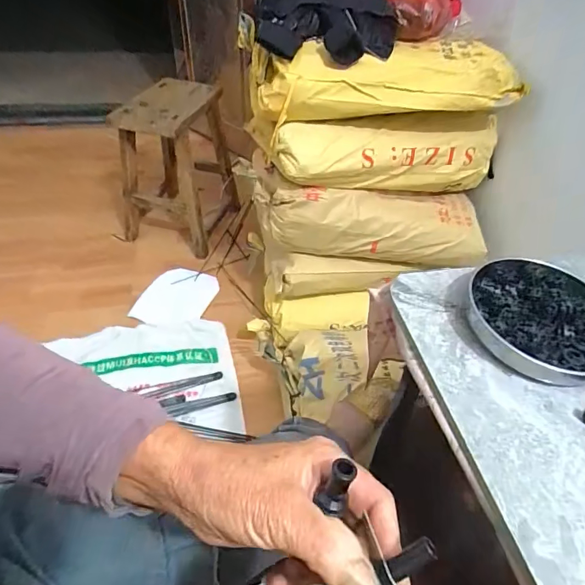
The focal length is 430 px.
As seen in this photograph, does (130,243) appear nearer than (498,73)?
No

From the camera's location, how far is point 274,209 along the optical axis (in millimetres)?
1121

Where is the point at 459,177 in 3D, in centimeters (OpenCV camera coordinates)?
(46.5, -32.0, 115.6)

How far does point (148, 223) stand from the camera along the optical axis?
6.194 feet

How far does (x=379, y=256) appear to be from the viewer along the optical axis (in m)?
1.197

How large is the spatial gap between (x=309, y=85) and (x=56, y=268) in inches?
52.69

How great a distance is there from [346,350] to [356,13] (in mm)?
797

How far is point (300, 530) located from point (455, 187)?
117.9 cm

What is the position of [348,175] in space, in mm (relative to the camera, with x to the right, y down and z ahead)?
(142, -293, 1054)

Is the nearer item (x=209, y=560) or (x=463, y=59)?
(x=209, y=560)

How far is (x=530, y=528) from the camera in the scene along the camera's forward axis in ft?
0.919

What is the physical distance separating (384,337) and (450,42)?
0.903 metres

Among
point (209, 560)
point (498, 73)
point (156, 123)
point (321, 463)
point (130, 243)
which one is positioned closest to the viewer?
point (321, 463)

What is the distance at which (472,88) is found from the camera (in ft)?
3.176

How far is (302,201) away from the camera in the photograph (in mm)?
1087

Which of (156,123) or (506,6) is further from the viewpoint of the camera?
(156,123)

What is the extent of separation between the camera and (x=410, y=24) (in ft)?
3.238

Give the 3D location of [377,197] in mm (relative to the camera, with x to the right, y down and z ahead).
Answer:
(233, -260, 1146)

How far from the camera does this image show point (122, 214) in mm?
1854

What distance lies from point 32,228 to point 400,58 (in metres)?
1.717

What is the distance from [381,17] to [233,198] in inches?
40.15

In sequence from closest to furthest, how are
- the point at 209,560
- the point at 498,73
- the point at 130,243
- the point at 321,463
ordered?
the point at 321,463
the point at 209,560
the point at 498,73
the point at 130,243

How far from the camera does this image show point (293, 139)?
1035 mm
